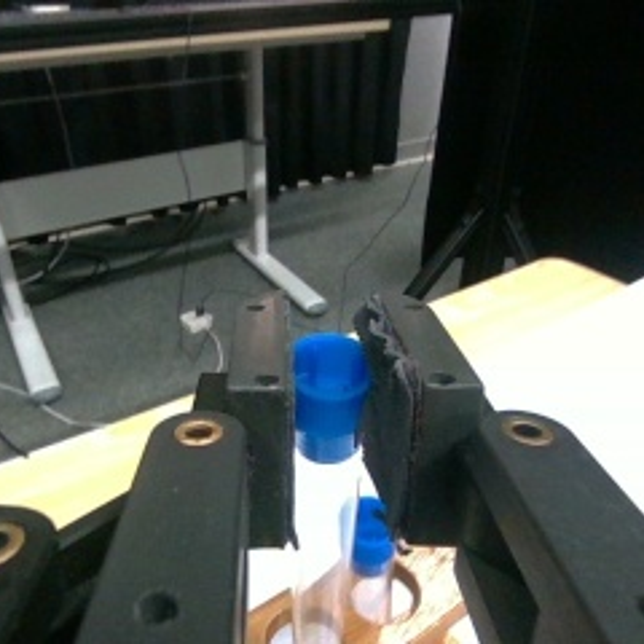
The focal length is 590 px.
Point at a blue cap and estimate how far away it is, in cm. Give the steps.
Location: (331, 368)
Endpoints: (329, 333), (335, 459)
Size in pixels = sqrt((335 - 329)**2 + (459 - 333)**2) = 126 px
True size ~ 2.0 cm
Depth = focal length * true size / size in pixels = 590 * 2.0 / 126 = 9.4 cm
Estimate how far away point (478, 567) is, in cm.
7.3
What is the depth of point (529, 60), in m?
1.23
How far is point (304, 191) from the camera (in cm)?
245.3
